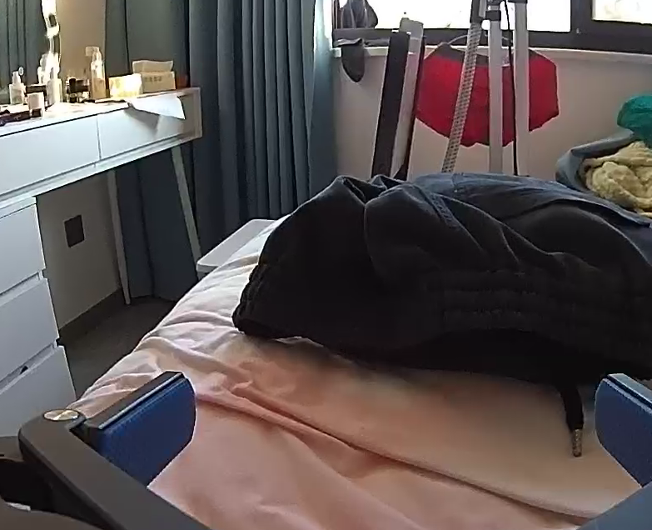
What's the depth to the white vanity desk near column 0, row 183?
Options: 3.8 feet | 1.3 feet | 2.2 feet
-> 3.8 feet
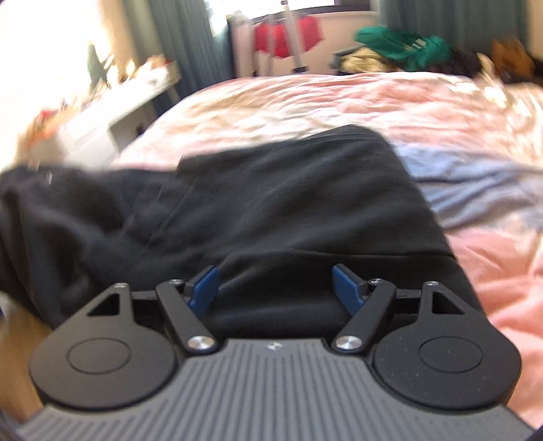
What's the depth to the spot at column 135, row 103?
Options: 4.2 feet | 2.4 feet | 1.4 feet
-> 4.2 feet
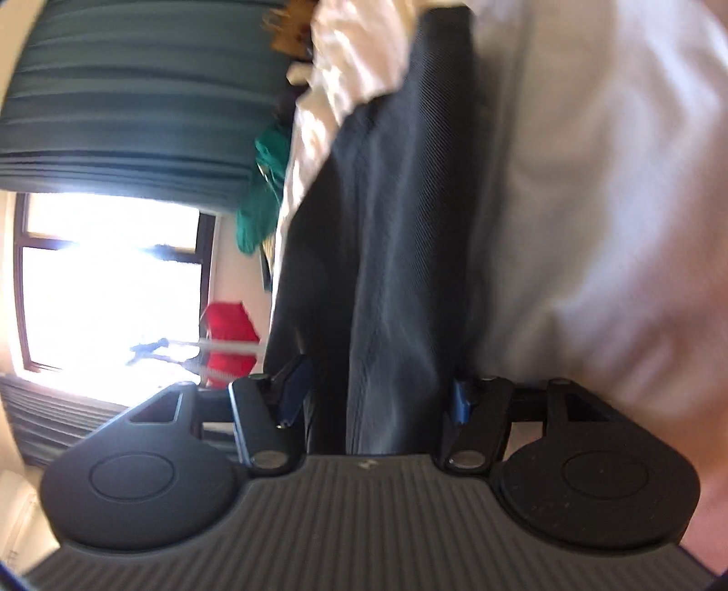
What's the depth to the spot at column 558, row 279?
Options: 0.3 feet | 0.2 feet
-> 0.3 feet
